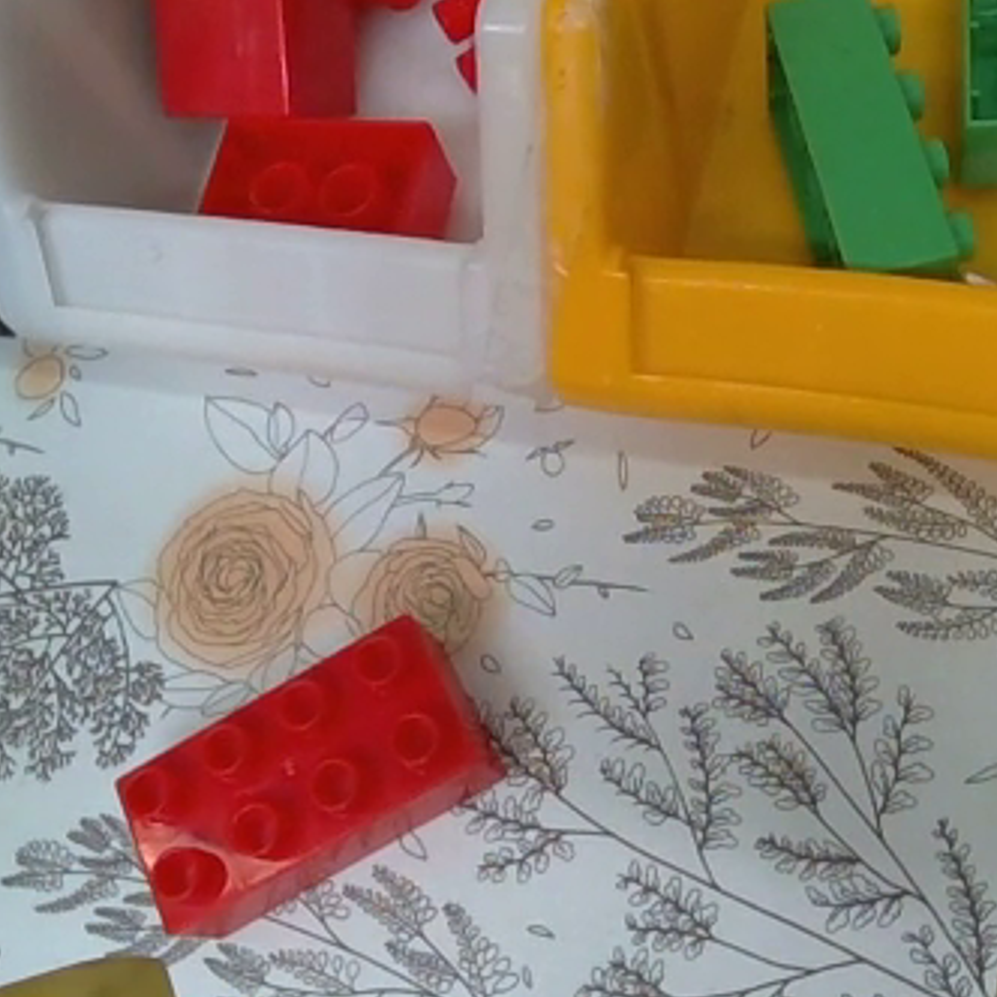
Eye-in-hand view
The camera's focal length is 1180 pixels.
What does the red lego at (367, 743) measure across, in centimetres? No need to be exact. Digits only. 3
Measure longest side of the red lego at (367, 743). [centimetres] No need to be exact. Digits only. 6
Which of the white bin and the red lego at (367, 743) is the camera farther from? white bin
